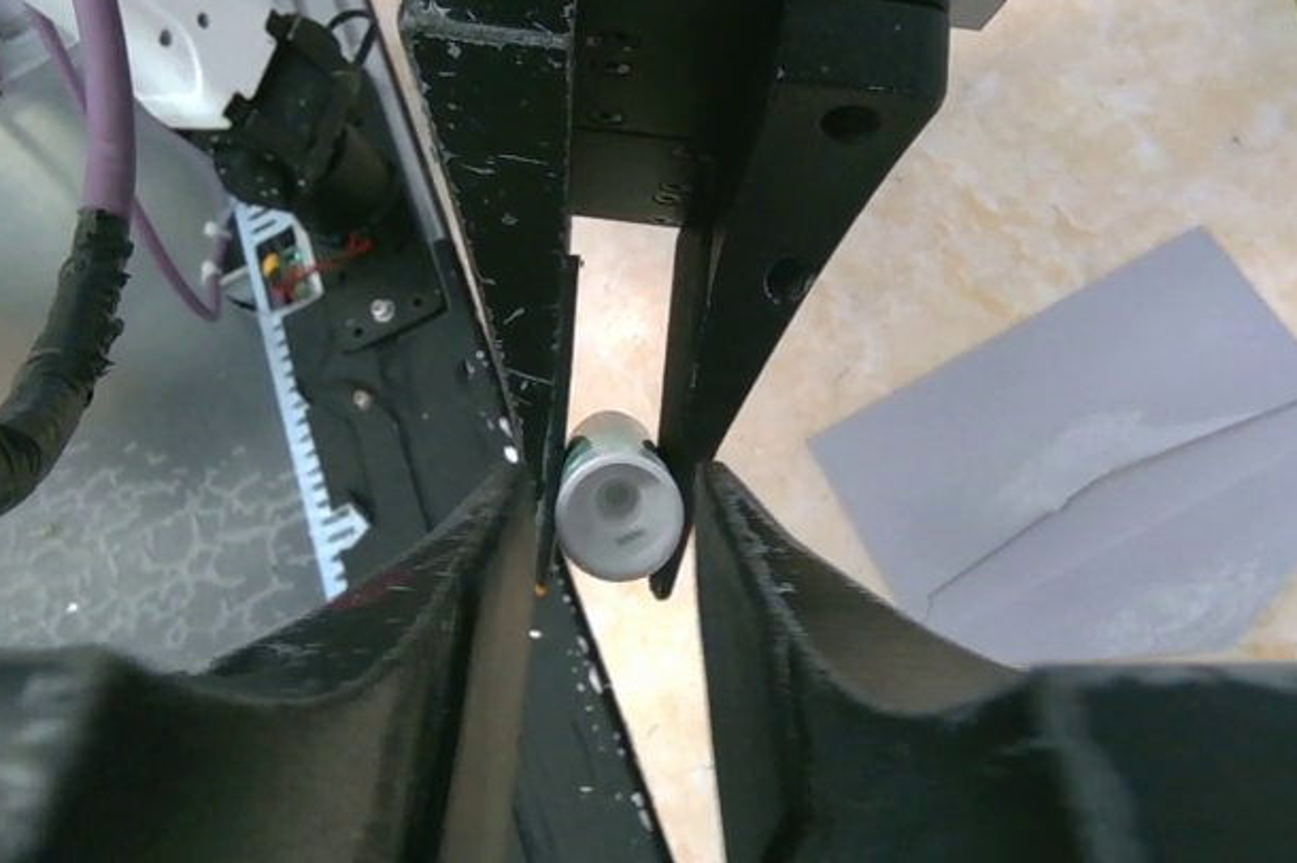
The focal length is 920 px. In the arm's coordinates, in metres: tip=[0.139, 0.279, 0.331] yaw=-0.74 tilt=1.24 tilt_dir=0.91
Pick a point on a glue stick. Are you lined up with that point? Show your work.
Glue stick: at (621, 496)
Where the gripper would land, going straight down: (613, 485)
Gap right in the image ≈ 0.003 m
Gap up in the image ≈ -0.004 m
Image right, in the arm's axes = (cos(yaw), sin(yaw)) = (cos(-0.74), sin(-0.74)) = (0.738, -0.674)
Image up, in the arm's axes = (-sin(yaw), cos(yaw)) = (0.674, 0.738)
Move = gap right * image right + gap up * image up = 0.003 * (0.738, -0.674) + (-0.004) * (0.674, 0.738) = (0.000, -0.005) m
Target = tip + move = (0.139, 0.279) + (0.000, -0.005) = (0.139, 0.274) m
Length of the move = sqrt(0.000^2 + (-0.005)^2) = 0.005 m
Lined up (within 0.02 m)? 0.005 < 0.02, so yes
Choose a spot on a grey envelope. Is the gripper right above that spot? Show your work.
Grey envelope: at (1104, 479)
Where the gripper would land, going straight down: (613, 485)
Gap right in the image ≈ 0.155 m
Gap up in the image ≈ 0.066 m
Image right, in the arm's axes = (cos(yaw), sin(yaw)) = (cos(-0.74), sin(-0.74)) = (0.738, -0.674)
Image up, in the arm's axes = (-sin(yaw), cos(yaw)) = (0.674, 0.738)
Move = gap right * image right + gap up * image up = 0.155 * (0.738, -0.674) + 0.066 * (0.674, 0.738) = (0.159, -0.056) m
Target = tip + move = (0.139, 0.279) + (0.159, -0.056) = (0.298, 0.223) m
Length of the move = sqrt(0.159^2 + (-0.056)^2) = 0.169 m
Lined up (within 0.02 m)? 0.169 >= 0.02, so no
